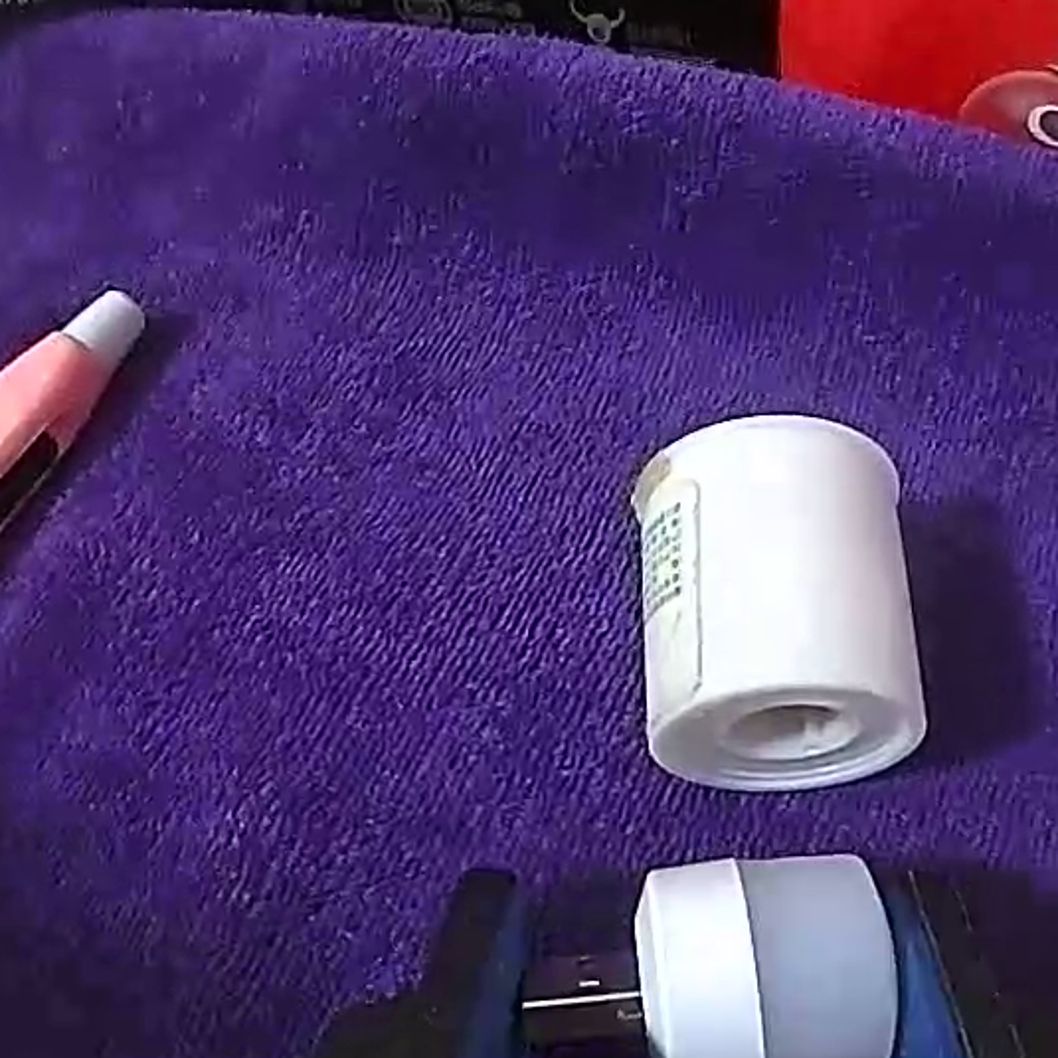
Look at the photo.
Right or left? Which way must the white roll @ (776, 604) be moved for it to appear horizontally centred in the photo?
Left.
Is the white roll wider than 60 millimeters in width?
Nope.
